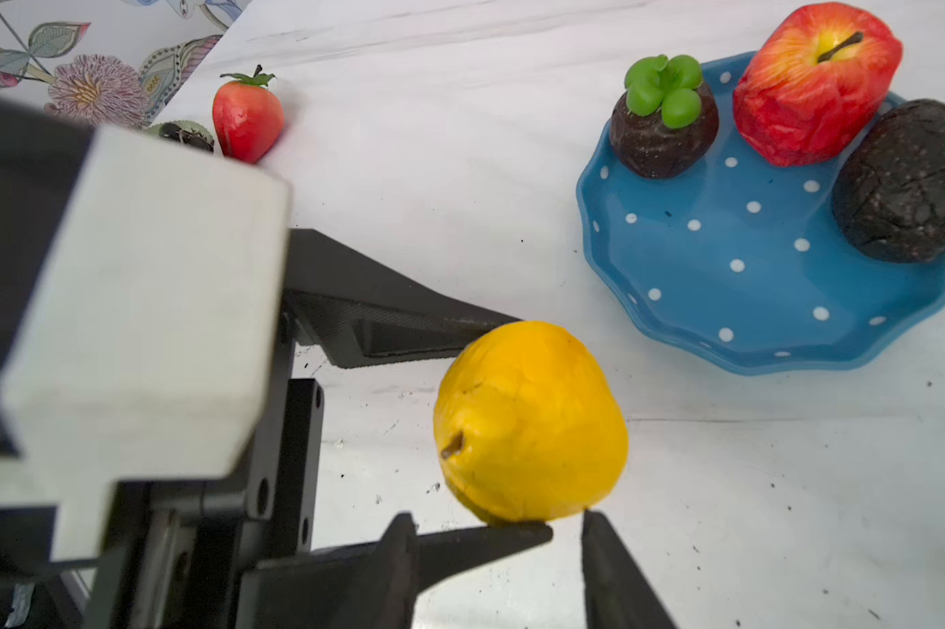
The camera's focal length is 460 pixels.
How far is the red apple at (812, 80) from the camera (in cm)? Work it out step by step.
Actual span: about 6.4 cm
Endpoints: (765, 43), (866, 124)
Apparent span = sqrt((866 - 765)^2 + (124 - 43)^2) = 129 px
Depth = focal length * actual span / apparent span = 460 * 6.4 / 129 = 22.8 cm
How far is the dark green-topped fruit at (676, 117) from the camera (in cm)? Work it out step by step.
Actual span: about 6.0 cm
Endpoints: (611, 117), (718, 117)
Apparent span = 718 - 611 = 107 px
Depth = focal length * actual span / apparent span = 460 * 6.0 / 107 = 25.8 cm
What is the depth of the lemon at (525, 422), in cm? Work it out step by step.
Actual span: about 4.6 cm
Endpoints: (437, 445), (614, 400)
Apparent span = sqrt((614 - 437)^2 + (445 - 400)^2) = 183 px
Depth = focal length * actual span / apparent span = 460 * 4.6 / 183 = 11.6 cm
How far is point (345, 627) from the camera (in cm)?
6.4
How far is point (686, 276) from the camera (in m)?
0.271
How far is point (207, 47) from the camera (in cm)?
56.5
